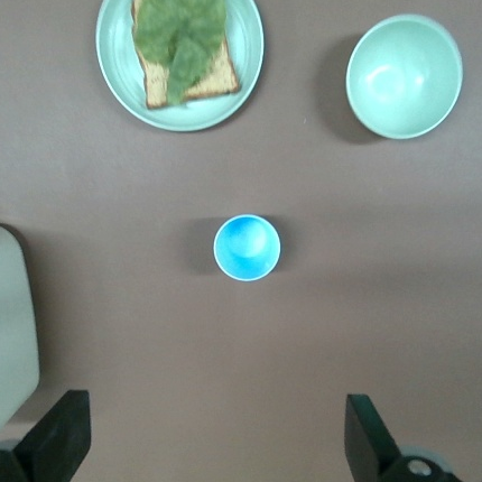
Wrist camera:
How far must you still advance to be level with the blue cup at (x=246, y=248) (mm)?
Around 420 mm
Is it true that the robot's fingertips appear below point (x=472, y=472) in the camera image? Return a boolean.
False
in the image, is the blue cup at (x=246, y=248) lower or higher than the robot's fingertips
Higher
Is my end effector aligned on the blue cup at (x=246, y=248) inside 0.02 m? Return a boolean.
False
